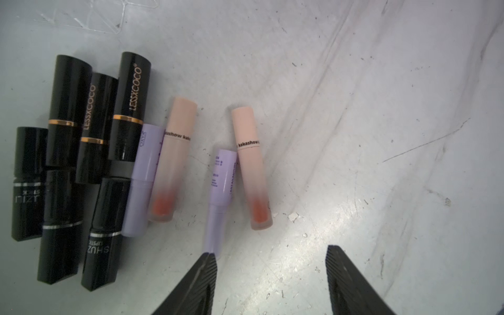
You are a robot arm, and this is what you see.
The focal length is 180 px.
If a horizontal line swept up the image from its bottom edge, which would it touch first, the black lipstick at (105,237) or the beige tube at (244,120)?
the black lipstick
Seen by the camera, which item is not farther right, the black lipstick or the beige tube?
the black lipstick
Switching this landscape shot to portrait by rotating it 90 degrees to the right, is the beige tube below or above the black lipstick?
below
With a gradient filter shading the upper part of the frame, which of the black lipstick or the beige tube receives heavier shading?
the beige tube
